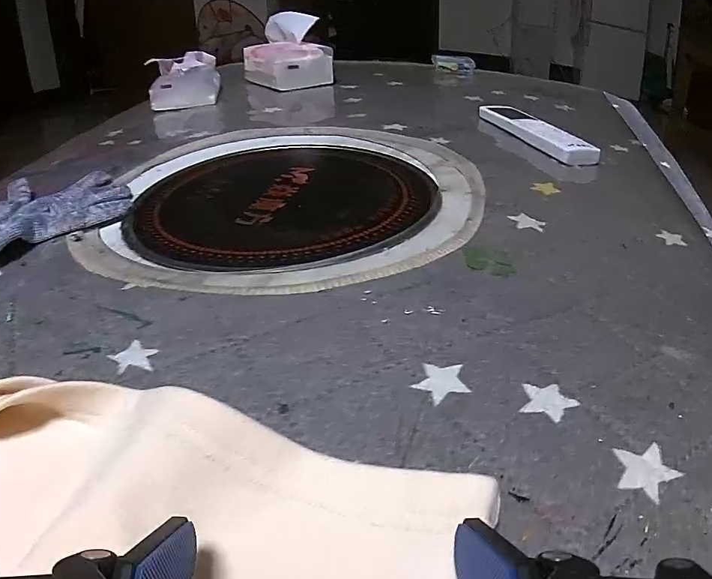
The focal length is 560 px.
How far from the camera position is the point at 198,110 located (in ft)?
2.172

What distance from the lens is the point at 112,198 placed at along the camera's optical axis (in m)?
0.416

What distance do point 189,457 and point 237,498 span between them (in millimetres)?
22

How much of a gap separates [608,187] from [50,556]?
1.525 feet

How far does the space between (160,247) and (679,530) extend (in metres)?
0.331

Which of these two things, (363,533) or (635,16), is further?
(635,16)

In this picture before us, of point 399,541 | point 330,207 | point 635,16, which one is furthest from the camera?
point 635,16

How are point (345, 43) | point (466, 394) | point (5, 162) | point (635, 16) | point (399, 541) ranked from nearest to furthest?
point (399, 541)
point (466, 394)
point (5, 162)
point (635, 16)
point (345, 43)

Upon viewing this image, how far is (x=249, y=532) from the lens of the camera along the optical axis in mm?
159

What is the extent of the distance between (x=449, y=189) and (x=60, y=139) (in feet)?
11.274

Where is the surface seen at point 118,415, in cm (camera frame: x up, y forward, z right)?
(-4.7, 20.1, -9.3)

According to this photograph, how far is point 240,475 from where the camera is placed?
0.569 feet

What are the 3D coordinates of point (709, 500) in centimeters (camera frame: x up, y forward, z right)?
(-7.5, 17.6, 14.2)

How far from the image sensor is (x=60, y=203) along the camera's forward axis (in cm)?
39.7

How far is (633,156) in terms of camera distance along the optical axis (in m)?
0.524

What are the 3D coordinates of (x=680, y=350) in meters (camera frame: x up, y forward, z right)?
(-0.024, 0.254, 0.169)

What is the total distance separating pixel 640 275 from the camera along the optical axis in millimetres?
316

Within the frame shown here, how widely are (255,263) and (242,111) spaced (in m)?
0.379

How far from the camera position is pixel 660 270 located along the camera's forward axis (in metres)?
0.324

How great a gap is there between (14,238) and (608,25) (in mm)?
4385

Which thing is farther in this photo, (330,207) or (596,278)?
(330,207)

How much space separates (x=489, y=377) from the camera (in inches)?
9.29

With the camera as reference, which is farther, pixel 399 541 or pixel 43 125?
pixel 43 125
